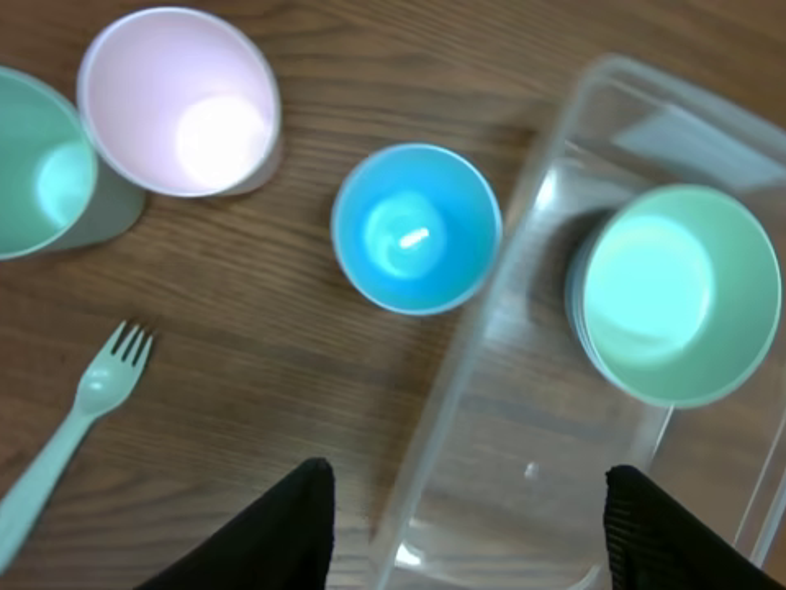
Is the left half of the image free of the teal cup at pixel (41, 199)?
no

Do you agree or disagree: the gripper isn't to the left of the teal cup at pixel (41, 199) in the wrist camera image.
agree

